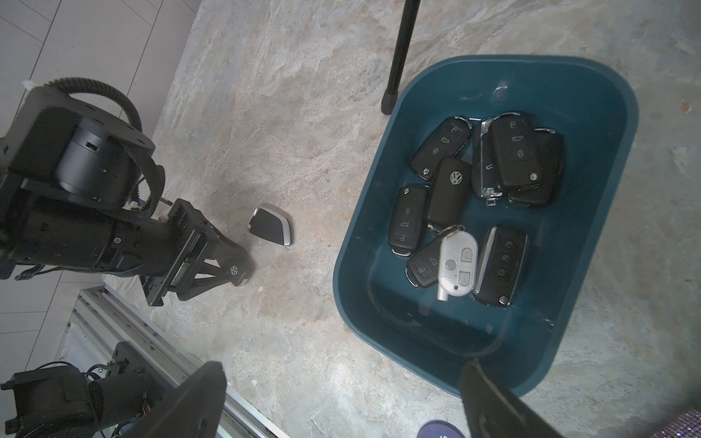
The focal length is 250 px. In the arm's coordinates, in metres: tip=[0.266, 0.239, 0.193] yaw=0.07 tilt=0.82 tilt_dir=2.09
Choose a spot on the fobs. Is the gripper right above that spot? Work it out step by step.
Fobs: at (447, 190)
Where the gripper would land: (416, 325)
Error right in the image ~ 0.042 m
Error up in the image ~ 0.122 m
Image right, in the arm's axes = (cos(yaw), sin(yaw)) = (cos(0.07), sin(0.07)) = (0.998, 0.070)
Image up, in the arm's axes = (-sin(yaw), cos(yaw)) = (-0.070, 0.998)
Move = error right * image right + error up * image up = 0.042 * (0.998, 0.070) + 0.122 * (-0.070, 0.998) = (0.033, 0.125) m
Goal = tip + move = (0.266, 0.239) + (0.033, 0.125) = (0.299, 0.364) m
Distance to move = sqrt(0.033**2 + 0.125**2) = 0.129 m
Lined up (within 0.02 m)? 0.129 >= 0.02, so no
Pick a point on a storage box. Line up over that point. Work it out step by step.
Storage box: at (364, 212)
Where the gripper would land: (416, 325)
Error right in the image ~ -0.034 m
Error up in the image ~ 0.101 m
Image right, in the arm's axes = (cos(yaw), sin(yaw)) = (cos(0.07), sin(0.07)) = (0.998, 0.070)
Image up, in the arm's axes = (-sin(yaw), cos(yaw)) = (-0.070, 0.998)
Move = error right * image right + error up * image up = -0.034 * (0.998, 0.070) + 0.101 * (-0.070, 0.998) = (-0.041, 0.098) m
Goal = tip + move = (0.266, 0.239) + (-0.041, 0.098) = (0.225, 0.337) m
Distance to move = sqrt((-0.041)**2 + 0.098**2) = 0.106 m
Lined up to begin with (within 0.02 m)? 0.106 >= 0.02, so no
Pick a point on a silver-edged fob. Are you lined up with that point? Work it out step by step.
Silver-edged fob: at (271, 229)
Where the gripper would land: (416, 325)
Error right in the image ~ -0.187 m
Error up in the image ~ 0.109 m
Image right, in the arm's axes = (cos(yaw), sin(yaw)) = (cos(0.07), sin(0.07)) = (0.998, 0.070)
Image up, in the arm's axes = (-sin(yaw), cos(yaw)) = (-0.070, 0.998)
Move = error right * image right + error up * image up = -0.187 * (0.998, 0.070) + 0.109 * (-0.070, 0.998) = (-0.194, 0.096) m
Goal = tip + move = (0.266, 0.239) + (-0.194, 0.096) = (0.072, 0.335) m
Distance to move = sqrt((-0.194)**2 + 0.096**2) = 0.216 m
Lined up (within 0.02 m)? 0.216 >= 0.02, so no
